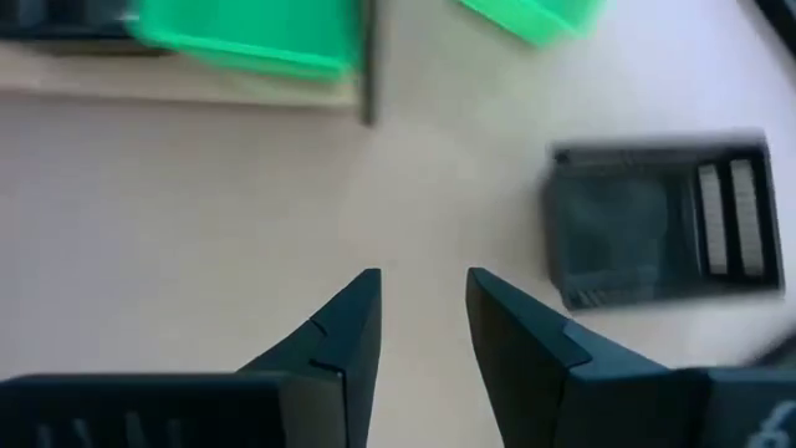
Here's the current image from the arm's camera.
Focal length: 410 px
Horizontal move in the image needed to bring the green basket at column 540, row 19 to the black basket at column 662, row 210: right.
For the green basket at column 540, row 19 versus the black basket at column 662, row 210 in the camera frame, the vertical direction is up.
